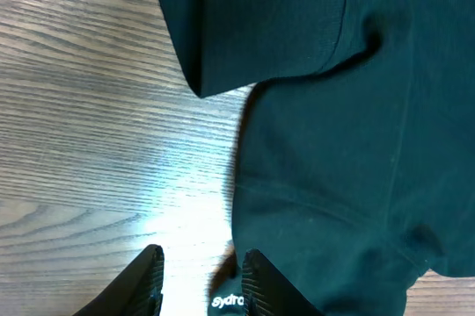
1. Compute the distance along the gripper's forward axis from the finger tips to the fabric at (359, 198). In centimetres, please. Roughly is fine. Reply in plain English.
Looks like 10 centimetres.
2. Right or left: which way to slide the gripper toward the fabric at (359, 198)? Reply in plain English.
The fabric at (359, 198)? right.
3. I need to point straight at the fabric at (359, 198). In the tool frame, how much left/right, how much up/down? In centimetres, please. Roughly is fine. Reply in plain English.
It's 11 centimetres to the right and 4 centimetres down.
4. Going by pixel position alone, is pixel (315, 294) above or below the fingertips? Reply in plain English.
Pixel (315, 294) appears below the fingertips in the photo.
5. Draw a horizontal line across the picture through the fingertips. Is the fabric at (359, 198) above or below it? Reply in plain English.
The fabric at (359, 198) appears above the fingertips in the picture.
